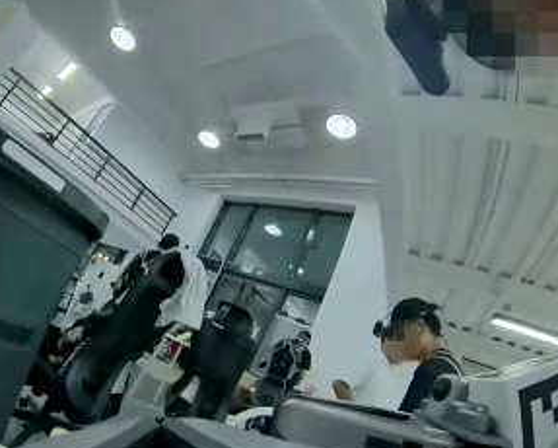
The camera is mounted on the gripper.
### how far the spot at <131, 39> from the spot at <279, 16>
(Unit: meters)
2.604 meters

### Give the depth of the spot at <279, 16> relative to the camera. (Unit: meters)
3.881 meters

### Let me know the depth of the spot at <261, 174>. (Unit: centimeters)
661.7 centimeters

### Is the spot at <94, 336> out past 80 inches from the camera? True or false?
false

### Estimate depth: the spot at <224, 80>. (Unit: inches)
198.5 inches

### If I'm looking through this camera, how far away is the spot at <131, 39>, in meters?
4.437 meters

